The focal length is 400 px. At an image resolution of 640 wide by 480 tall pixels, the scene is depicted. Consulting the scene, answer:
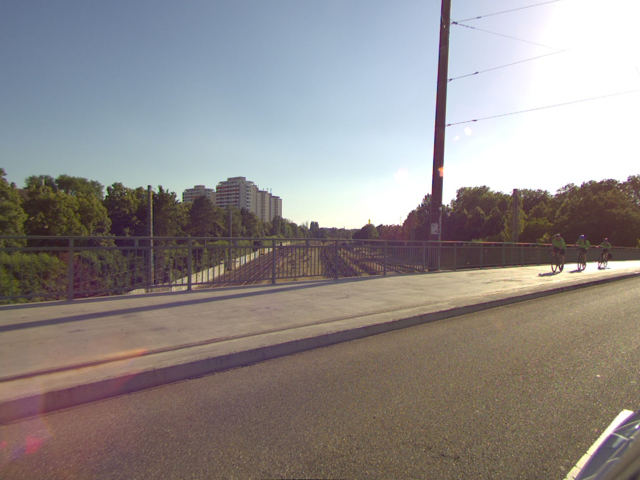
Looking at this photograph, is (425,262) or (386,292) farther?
(425,262)

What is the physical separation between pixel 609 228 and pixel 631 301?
66.5m

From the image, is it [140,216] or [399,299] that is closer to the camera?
[399,299]

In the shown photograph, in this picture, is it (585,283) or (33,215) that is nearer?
(585,283)

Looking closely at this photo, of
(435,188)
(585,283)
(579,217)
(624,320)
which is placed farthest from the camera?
(579,217)

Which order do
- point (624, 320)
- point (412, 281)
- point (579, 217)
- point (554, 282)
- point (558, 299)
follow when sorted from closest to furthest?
point (624, 320) < point (558, 299) < point (412, 281) < point (554, 282) < point (579, 217)

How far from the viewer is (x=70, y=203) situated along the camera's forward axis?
54.3m

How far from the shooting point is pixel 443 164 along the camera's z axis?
1658 centimetres

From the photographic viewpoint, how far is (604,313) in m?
8.48

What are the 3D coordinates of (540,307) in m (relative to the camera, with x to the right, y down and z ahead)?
(4.85, 1.44, 8.98)

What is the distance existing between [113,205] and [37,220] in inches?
796

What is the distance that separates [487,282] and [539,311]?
377 cm

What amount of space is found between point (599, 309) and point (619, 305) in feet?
3.59

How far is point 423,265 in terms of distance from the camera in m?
15.6

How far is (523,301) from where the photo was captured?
391 inches

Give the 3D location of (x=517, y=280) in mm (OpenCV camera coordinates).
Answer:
(6256, 1233, 12884)

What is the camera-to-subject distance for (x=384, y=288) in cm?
995

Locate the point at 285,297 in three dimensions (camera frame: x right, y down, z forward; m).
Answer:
(-0.73, 1.15, 8.25)

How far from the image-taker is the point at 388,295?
29.2ft

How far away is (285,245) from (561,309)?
21.8 feet

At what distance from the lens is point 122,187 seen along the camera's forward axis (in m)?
70.5

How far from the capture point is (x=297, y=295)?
27.9 feet

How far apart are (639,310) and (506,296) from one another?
2.57 meters
